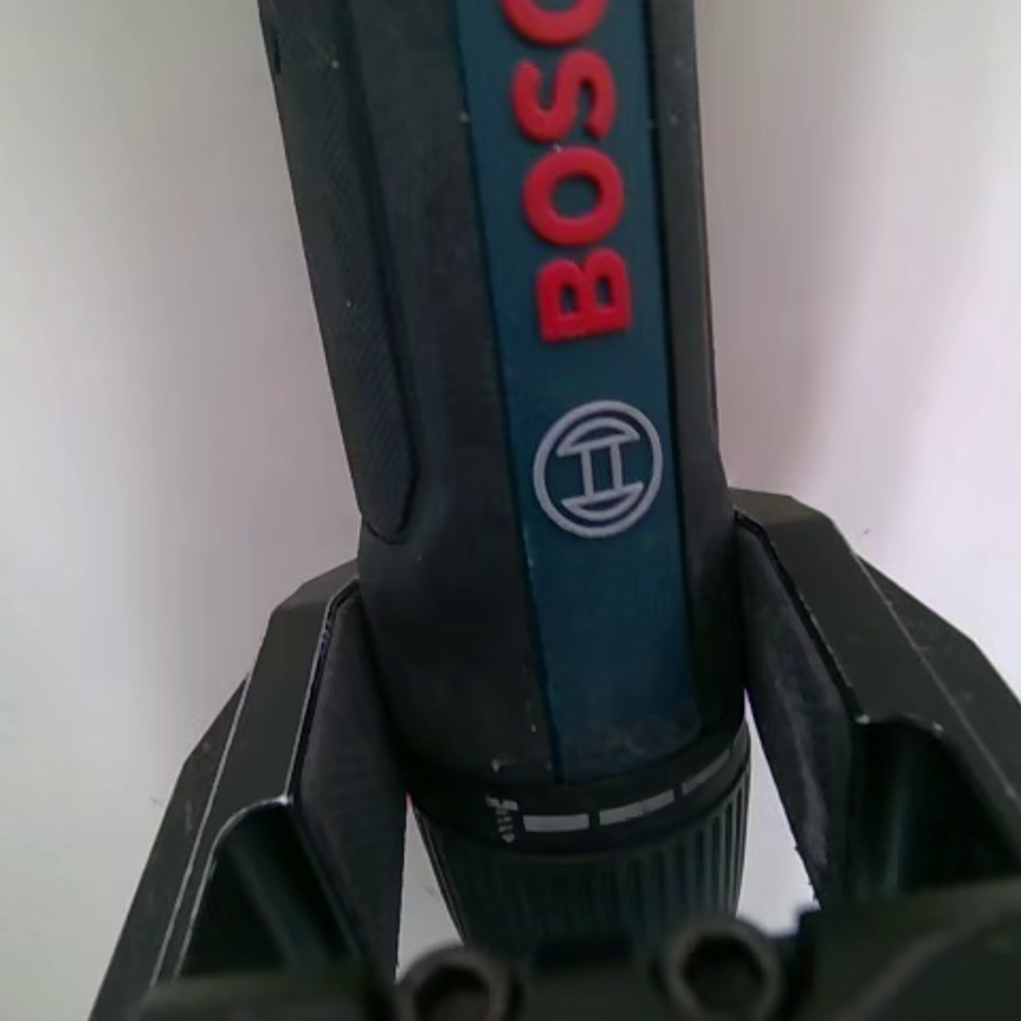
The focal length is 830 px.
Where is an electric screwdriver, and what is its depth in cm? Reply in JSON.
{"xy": [496, 154], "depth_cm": 6.1}
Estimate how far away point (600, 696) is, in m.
0.074
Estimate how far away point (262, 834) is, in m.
0.061
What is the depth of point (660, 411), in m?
0.069
